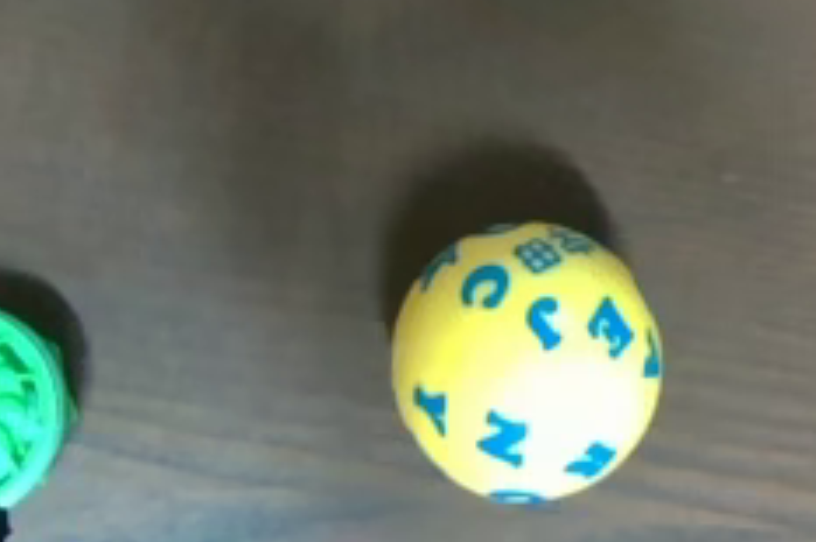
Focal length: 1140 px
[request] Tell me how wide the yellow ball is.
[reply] 6.1 cm
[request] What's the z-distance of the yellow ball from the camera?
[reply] 25.0 cm
